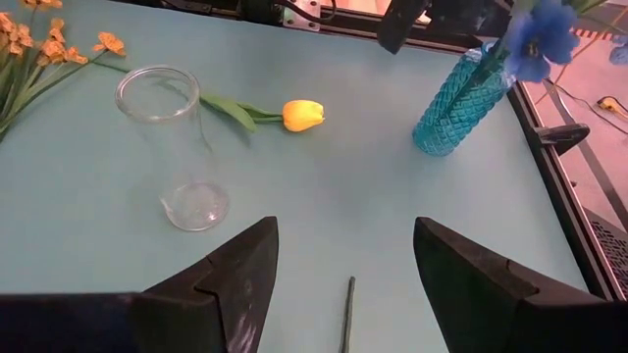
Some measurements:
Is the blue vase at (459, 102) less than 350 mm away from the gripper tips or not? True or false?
true
